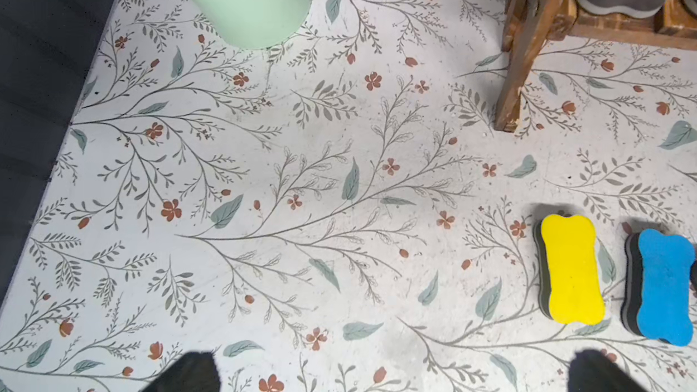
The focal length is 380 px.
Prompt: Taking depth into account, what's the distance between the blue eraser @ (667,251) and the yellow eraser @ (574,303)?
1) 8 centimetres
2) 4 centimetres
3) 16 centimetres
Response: 1)

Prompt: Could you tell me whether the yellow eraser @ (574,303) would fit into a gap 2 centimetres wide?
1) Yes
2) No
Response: 2)

